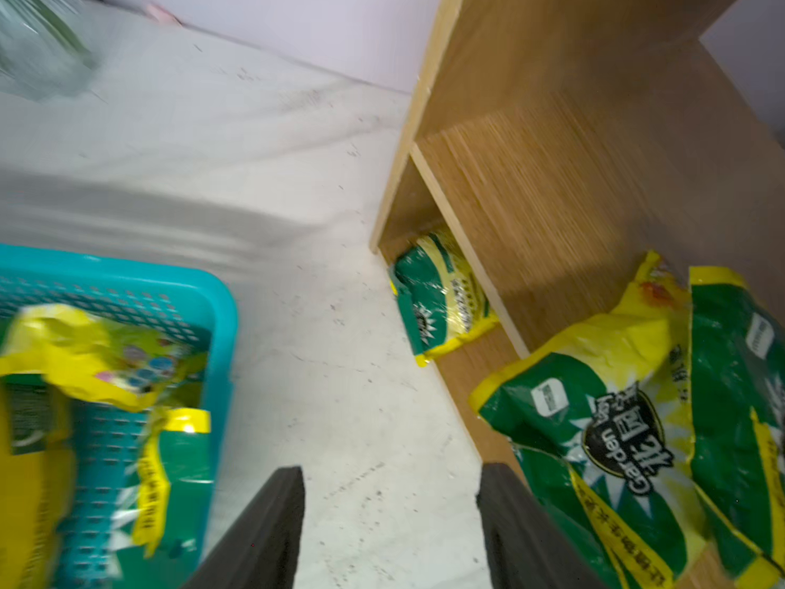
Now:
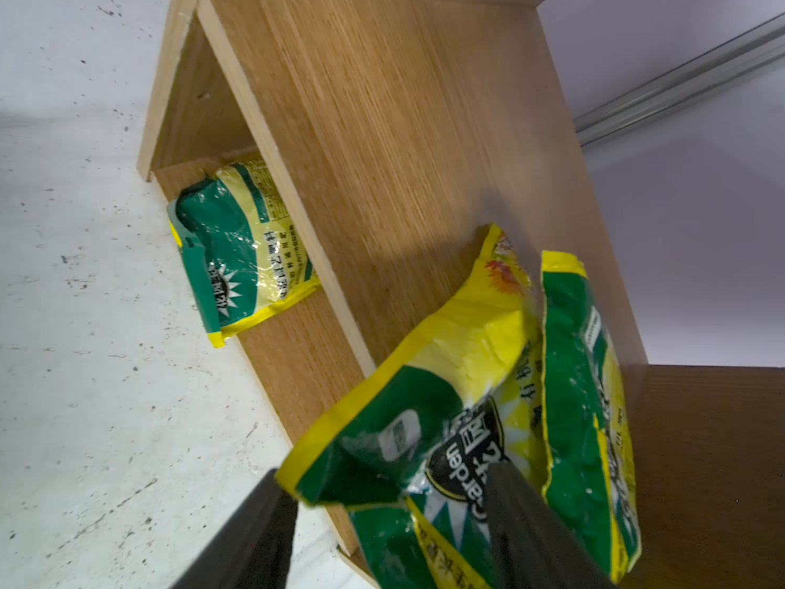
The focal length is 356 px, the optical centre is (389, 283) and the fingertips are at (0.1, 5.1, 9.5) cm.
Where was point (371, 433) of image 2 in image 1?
[526, 388]
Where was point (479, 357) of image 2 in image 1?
[620, 351]
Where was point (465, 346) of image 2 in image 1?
[606, 342]
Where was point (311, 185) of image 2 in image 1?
[481, 240]
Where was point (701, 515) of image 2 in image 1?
out of view
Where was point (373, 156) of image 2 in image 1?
[525, 213]
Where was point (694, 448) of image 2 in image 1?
out of view
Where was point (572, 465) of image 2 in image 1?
[721, 445]
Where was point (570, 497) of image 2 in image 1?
[717, 471]
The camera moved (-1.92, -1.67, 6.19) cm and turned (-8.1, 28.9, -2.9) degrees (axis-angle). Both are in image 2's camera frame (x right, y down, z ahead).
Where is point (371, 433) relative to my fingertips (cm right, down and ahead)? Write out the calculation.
Same point in image 1: (526, 388)
Lens distortion: small
Corrected for the turn = (526, 388) rotated by (8.1, -28.9, 2.9) degrees = (335, 332)
Disparity in y = 332 − 433 = -101 px
Pixels from centre = 332 − 283 = 49 px
Depth = (focal length × move down − pixels from centre × move ahead) / disparity = (356 × (-1.67) − 49 × 6.19) / (-101) = (-594.52 − 303.31) / (-101) = -897.83 / (-101) = 8.9 cm
Right of the camera ≈ -0.5 cm
Down from the camera ≈ 3.5 cm
From the fingertips = (right, down, depth) − fingertips = (-0.5, 3.5, 8.9) − (0.1, 5.1, 9.5) = (-0.6, -1.6, -0.6) cm
Between the fingers? maybe
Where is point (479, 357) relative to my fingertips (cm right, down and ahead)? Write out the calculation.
Same point in image 1: (620, 351)
Lens distortion: small
Corrected for the turn = (620, 351) rotated by (8.1, -28.9, 2.9) degrees = (411, 298)
Disparity in x = 411 − 479 = -68 px
Pixels from centre = 411 − 389 = 22 px
Depth = (focal length × move right − pixels from centre × move ahead) / disparity = (356 × (-1.92) − 22 × 6.19) / (-68) = (-683.52 − 136.18) / (-68) = -819.7 / (-68) = 12.1 cm
Right of the camera = (x − centre x) × depth / focal length = (479 − 389) × 12.1 / 356 = 3.1 cm
Down from the camera = (y − centre y) × depth / focal length = (357 − 283) × 12.1 / 356 = 2.5 cm
From the fingertips = (right, down, depth) − fingertips = (3.1, 2.5, 12.1) − (0.1, 5.1, 9.5) = (3.0, -2.6, 2.6) cm
Between the fingers? no
